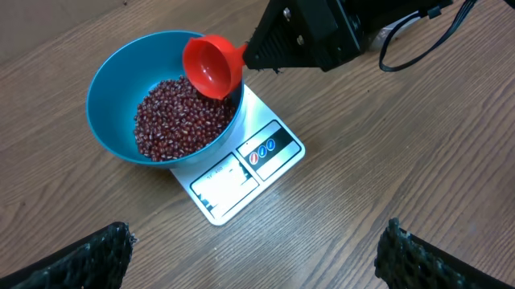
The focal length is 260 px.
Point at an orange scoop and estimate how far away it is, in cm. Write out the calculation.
Position in the image: (213, 63)
Endpoints: (204, 95), (219, 36)
Apparent span = sqrt((219 - 204)**2 + (95 - 36)**2) = 61 px
Real span ~ 6.4 cm
Depth = focal length * real span / apparent span = 260 * 6.4 / 61 = 27.3 cm
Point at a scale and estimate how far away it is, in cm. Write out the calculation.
Position in the image: (226, 180)
Endpoints: (191, 197), (278, 117)
Apparent span = sqrt((278 - 191)**2 + (197 - 117)**2) = 118 px
Real span ~ 15.1 cm
Depth = focal length * real span / apparent span = 260 * 15.1 / 118 = 33.3 cm
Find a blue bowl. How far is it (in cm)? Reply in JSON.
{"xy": [146, 63], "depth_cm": 32.6}
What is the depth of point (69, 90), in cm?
40.6
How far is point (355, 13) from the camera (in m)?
0.16
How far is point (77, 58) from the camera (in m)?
0.43
